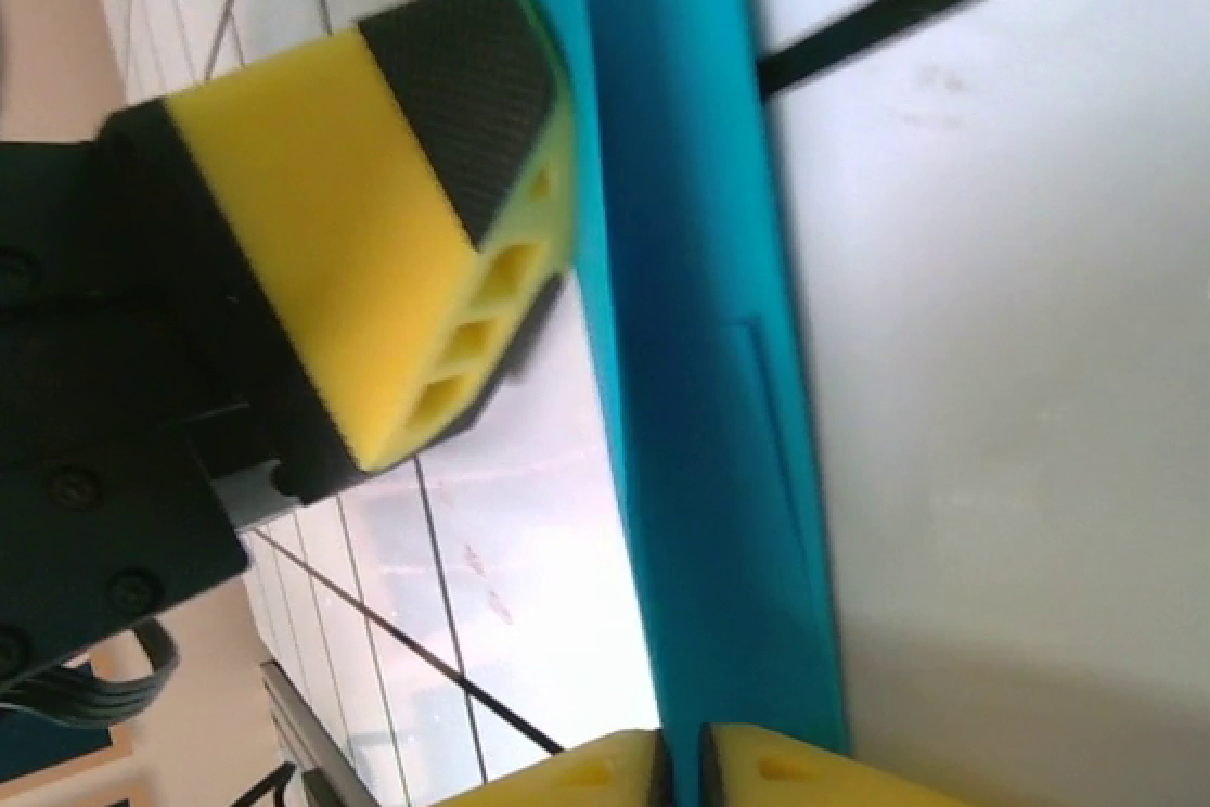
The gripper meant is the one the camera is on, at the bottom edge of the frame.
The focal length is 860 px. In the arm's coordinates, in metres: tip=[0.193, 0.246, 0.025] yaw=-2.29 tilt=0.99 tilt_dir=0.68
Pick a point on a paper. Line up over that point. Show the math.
Paper: pixel (701, 359)
Spot straight below the gripper: (764, 734)
Offset right in the image ~ -0.010 m
Offset up in the image ~ 0.043 m
Image right, in the arm's axes = (cos(yaw), sin(yaw)) = (cos(-2.29), sin(-2.29)) = (-0.659, -0.752)
Image up, in the arm's axes = (-sin(yaw), cos(yaw)) = (0.752, -0.659)
Move = offset right * image right + offset up * image up = -0.010 * (-0.659, -0.752) + 0.043 * (0.752, -0.659) = (0.039, -0.021) m
Target = tip + move = (0.193, 0.246) + (0.039, -0.021) = (0.232, 0.225) m
Distance to move = sqrt(0.039**2 + (-0.021)**2) = 0.044 m
Already lined up (within 0.02 m)? 0.044 >= 0.02, so no
